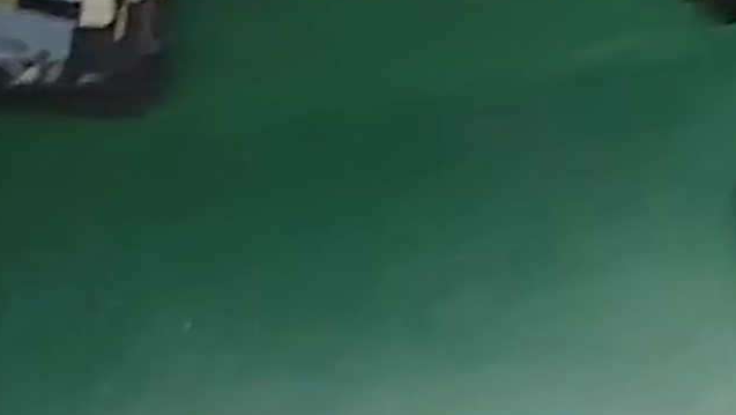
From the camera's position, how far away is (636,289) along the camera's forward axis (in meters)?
0.416

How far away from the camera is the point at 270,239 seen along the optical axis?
417 millimetres

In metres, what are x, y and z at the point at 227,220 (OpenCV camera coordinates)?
(-0.070, 0.006, 0.416)

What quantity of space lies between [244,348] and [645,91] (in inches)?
10.68

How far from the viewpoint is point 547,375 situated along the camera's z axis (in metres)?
0.395

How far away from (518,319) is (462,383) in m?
0.041

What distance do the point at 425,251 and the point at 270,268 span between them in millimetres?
75

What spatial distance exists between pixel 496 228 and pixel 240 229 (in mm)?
125

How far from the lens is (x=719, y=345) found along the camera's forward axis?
40.4cm

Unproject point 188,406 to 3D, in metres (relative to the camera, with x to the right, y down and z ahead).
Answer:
(-0.079, 0.086, 0.369)

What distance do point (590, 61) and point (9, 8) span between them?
32.3 centimetres

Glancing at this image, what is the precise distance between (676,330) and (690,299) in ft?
0.055

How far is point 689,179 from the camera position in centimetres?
45.1

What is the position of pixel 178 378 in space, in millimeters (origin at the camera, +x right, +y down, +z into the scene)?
(-84, 75, 373)

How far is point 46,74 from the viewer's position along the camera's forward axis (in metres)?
0.408

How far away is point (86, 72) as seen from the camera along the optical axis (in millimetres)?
415

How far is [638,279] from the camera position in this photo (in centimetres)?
41.9

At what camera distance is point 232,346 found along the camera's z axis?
0.388 metres
